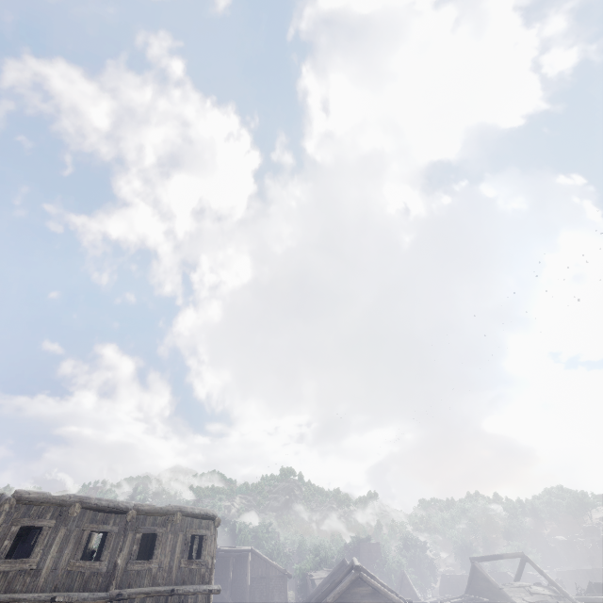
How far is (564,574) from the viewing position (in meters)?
53.7

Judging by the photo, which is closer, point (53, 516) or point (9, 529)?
point (9, 529)

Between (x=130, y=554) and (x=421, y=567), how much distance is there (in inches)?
3073

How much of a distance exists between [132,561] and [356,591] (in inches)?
588

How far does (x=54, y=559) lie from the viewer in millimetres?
11047

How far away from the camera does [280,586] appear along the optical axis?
1586 inches

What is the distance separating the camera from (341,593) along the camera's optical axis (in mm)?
19312

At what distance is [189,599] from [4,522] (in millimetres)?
8088

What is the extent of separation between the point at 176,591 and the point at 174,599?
439 mm

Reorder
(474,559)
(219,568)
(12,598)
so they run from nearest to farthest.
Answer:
(12,598) < (474,559) < (219,568)

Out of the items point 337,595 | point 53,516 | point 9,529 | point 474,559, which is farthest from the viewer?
point 474,559

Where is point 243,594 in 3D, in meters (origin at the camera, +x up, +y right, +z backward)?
(-38.24, -7.57, -39.41)

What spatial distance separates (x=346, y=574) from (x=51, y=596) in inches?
819

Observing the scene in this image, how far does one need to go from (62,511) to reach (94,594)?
10.5ft

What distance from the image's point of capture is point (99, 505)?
1270cm

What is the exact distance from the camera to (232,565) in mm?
39625

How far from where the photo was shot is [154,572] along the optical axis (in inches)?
506

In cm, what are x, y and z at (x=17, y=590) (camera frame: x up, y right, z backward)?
(-965, -950, -1008)

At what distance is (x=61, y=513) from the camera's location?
11.7 metres

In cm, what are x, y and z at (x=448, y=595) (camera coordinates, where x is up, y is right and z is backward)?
(-4919, 2464, -5038)

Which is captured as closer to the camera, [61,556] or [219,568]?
[61,556]

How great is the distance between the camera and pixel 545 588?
24.9 meters

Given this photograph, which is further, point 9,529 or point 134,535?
point 134,535
